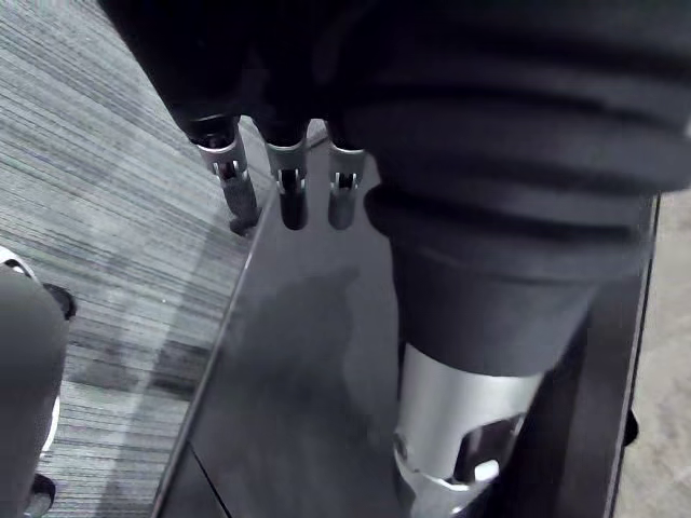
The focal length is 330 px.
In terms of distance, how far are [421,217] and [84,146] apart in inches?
25.69

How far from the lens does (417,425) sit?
0.275 feet

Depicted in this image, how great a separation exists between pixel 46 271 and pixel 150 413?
0.931 feet

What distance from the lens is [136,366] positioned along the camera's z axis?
56.2 centimetres

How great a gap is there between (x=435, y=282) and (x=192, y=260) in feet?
2.066

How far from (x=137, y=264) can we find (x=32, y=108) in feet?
0.869

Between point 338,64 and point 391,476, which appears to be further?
point 391,476

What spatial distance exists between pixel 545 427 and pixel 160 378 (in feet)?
2.095

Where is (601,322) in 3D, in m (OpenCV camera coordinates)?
(0.084, 0.018, 0.112)

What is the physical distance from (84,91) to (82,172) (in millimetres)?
127

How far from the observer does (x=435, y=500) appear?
0.283ft

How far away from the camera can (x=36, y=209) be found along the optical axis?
482 millimetres

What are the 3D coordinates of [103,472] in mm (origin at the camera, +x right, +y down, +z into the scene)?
(-412, 334, 537)

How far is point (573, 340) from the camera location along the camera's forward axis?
4.53 inches

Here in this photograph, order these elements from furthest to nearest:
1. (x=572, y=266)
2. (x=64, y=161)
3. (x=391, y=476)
(x=64, y=161)
(x=391, y=476)
(x=572, y=266)

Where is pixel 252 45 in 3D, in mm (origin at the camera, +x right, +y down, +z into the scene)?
(-21, -45, 67)

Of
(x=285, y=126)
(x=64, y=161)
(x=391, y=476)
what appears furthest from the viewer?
(x=64, y=161)

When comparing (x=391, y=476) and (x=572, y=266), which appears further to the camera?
(x=391, y=476)

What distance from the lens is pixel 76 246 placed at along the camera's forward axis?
1.672 ft

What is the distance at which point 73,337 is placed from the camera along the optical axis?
0.512 m

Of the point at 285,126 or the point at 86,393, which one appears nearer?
the point at 285,126

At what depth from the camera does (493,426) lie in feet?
0.247

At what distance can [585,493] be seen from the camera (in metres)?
0.105
